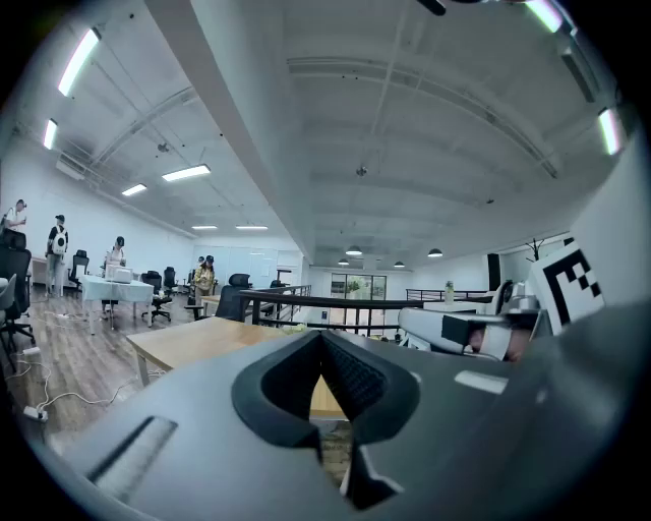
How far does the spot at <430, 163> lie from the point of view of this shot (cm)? 259.1 centimeters
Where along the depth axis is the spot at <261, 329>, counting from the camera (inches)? 43.0 inches
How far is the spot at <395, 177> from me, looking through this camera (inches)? 129.0 inches
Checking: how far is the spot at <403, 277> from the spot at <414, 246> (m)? 1.619 meters
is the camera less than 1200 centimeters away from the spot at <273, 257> yes
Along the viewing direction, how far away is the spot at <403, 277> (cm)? 712.7 centimeters
